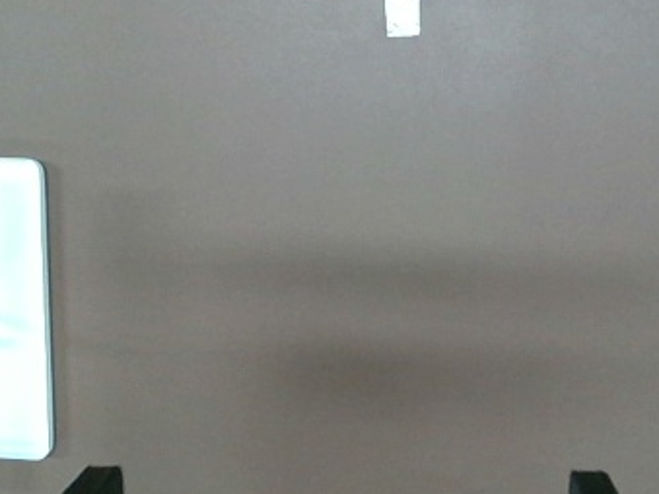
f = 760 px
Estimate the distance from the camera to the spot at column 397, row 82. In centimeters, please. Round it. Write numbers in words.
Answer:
Fifty-five centimetres
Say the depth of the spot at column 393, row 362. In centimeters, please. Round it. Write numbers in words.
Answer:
Fifty-nine centimetres
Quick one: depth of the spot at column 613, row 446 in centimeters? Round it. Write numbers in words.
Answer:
Fifty-eight centimetres
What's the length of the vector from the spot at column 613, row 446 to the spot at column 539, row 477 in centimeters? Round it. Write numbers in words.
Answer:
Six centimetres
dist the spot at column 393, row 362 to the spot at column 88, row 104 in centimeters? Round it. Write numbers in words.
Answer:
Thirty centimetres
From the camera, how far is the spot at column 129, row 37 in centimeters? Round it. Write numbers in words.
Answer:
Fifty-seven centimetres
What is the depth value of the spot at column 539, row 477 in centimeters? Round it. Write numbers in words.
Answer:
Fifty-nine centimetres
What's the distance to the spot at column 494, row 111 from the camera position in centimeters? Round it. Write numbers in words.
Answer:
Fifty-four centimetres
